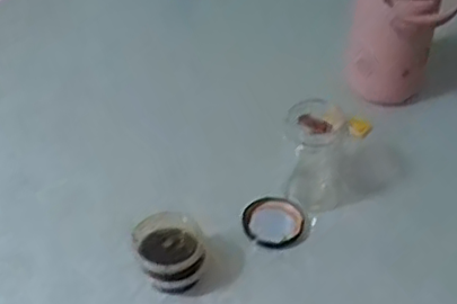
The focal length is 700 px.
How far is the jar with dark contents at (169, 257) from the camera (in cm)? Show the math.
Edges: (168, 211), (168, 293)
Real size ≈ 8.1 cm
Apparent size = 293 − 211 = 82 px
Distance = focal length × real size / apparent size = 700 × 8.1 / 82 = 69.1 cm
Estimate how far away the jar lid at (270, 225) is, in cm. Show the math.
Edges: (241, 222), (306, 222)
Real size ≈ 7.0 cm
Apparent size = 306 − 241 = 65 px
Distance = focal length × real size / apparent size = 700 × 7.0 / 65 = 75.4 cm
